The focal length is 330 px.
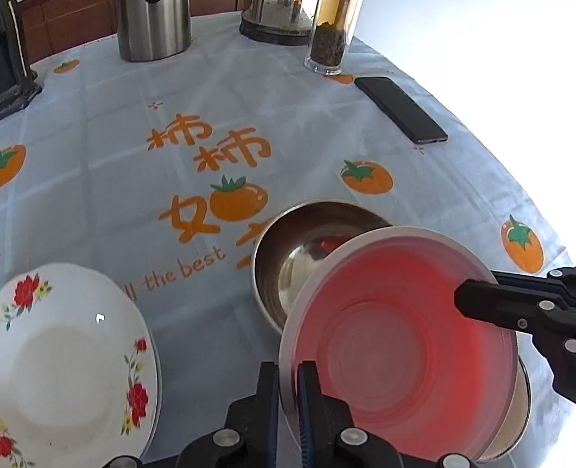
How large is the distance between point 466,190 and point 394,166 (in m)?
0.105

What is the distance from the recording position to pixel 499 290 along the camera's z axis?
12.3 centimetres

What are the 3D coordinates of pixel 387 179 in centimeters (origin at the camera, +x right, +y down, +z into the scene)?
(11.6, -6.6, 37.5)

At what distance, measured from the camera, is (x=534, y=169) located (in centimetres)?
101.9

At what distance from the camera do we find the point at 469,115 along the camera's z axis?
130.9 cm

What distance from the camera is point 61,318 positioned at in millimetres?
213

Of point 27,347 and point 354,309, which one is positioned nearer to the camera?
point 354,309

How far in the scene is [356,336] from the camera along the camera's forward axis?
0.545 ft

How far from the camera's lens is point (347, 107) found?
452 mm

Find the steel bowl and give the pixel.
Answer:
(308, 258)

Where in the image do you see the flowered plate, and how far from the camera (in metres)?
(58, 379), 0.192 metres

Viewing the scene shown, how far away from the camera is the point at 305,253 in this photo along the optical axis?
25.7cm

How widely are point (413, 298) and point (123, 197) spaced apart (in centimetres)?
28.6

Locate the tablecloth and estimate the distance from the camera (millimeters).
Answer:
(90, 182), 319 millimeters

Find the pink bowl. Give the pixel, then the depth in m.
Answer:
(405, 346), 0.165 m

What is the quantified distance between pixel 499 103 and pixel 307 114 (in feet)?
3.878

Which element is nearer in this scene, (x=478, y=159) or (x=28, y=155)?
(x=28, y=155)

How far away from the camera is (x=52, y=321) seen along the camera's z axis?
210 mm

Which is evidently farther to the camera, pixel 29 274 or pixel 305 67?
pixel 305 67

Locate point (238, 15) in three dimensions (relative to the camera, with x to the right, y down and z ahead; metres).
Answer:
(-0.108, -0.510, 0.645)

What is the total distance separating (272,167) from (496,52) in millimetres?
1350
